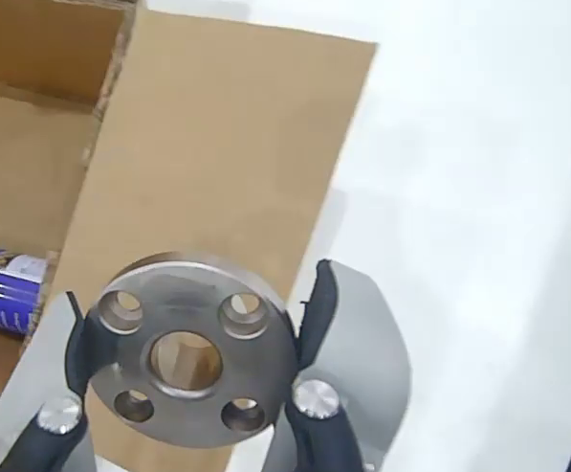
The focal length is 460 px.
<question>What is the distance between the camera and the point at [461, 206] in centimetres?</question>
<answer>39.7</answer>
<question>what is distance of the point at [355, 236] to the camera
[centimetres]</question>
<answer>39.3</answer>
<question>Distance of the point at [557, 325] from the lens in centimetres?</question>
<answer>38.5</answer>
<question>I'd like to know the distance between the point at [99, 213] and the point at [505, 120]. [centimetres]</question>
<answer>32.5</answer>
<question>Now determine: the point at [505, 120] or the point at [99, 213], which is farther from the camera?</question>
<answer>point at [505, 120]</answer>
<question>Distance, the point at [142, 200] to the point at [225, 283] in centimetres?</question>
<answer>13.7</answer>
<question>Tell me the distance from the camera to the point at [142, 200]. [centimetres]</question>
<answer>22.7</answer>
